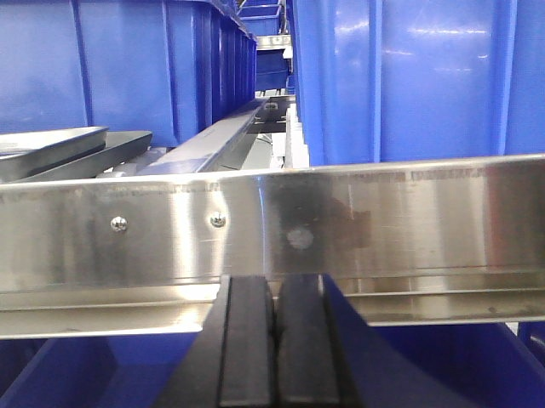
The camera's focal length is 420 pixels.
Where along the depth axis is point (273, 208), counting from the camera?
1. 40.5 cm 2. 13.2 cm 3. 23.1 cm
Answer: 3
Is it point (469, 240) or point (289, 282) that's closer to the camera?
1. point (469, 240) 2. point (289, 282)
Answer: 2
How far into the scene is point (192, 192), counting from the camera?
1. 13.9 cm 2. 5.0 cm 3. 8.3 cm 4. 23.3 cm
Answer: 4
